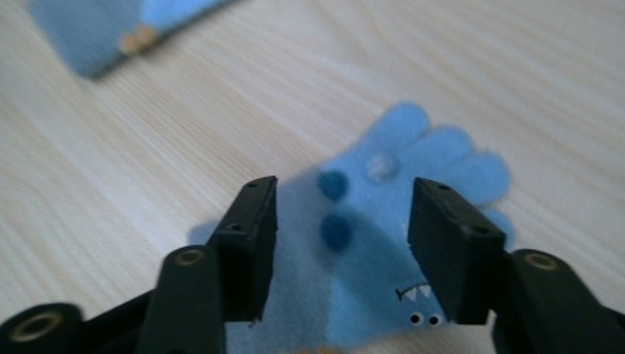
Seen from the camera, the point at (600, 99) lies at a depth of 14.2cm.
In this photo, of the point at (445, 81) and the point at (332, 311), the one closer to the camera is the point at (332, 311).
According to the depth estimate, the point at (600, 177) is 13.4cm from the camera.
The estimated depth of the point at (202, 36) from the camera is 17.2cm.
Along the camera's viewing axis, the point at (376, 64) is 15.7cm out.
